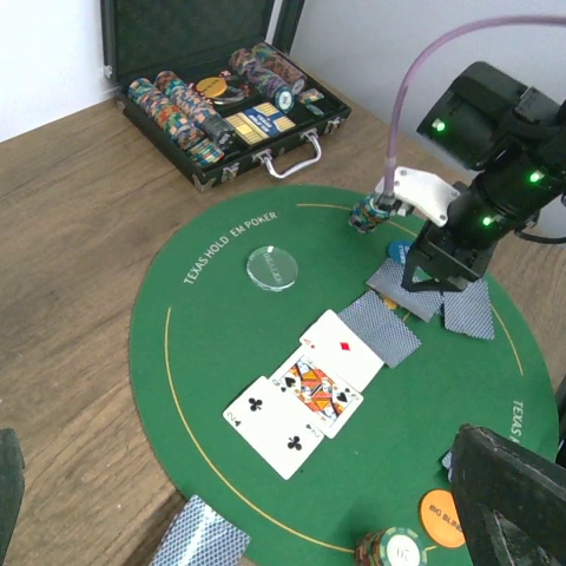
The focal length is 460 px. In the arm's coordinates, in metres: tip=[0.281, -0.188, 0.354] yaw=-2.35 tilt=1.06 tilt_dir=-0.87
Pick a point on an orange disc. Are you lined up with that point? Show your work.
Orange disc: pixel (439, 518)
Going straight down, the gripper lands: below the picture
Offset right in the picture ≈ 0.248 m
Offset up in the picture ≈ 0.044 m
Picture right, in the arm's axes = (cos(yaw), sin(yaw)) = (cos(-2.35), sin(-2.35)) = (-0.703, -0.711)
Picture up, in the arm's axes = (-sin(yaw), cos(yaw)) = (0.711, -0.703)
Move = offset right × picture right + offset up × picture up = 0.248 × (-0.703, -0.711) + 0.044 × (0.711, -0.703) = (-0.143, -0.207) m
New position = tip + move = (0.281, -0.188) + (-0.143, -0.207) = (0.138, -0.395) m
Length of the move = √((-0.143)² + (-0.207)²) = 0.252 m
Lined up (within 0.02 m)? 0.252 ≥ 0.02, so no
